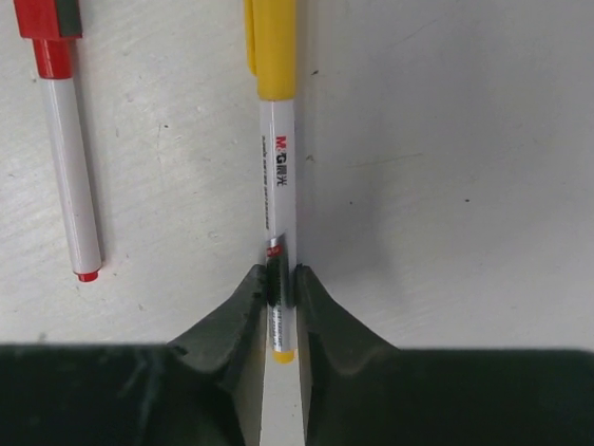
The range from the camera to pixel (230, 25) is 115 mm.
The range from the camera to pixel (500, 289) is 150 mm.
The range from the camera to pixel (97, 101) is 125 mm.
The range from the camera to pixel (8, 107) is 126 mm.
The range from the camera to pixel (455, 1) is 110 mm.
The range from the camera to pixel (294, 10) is 108 mm.
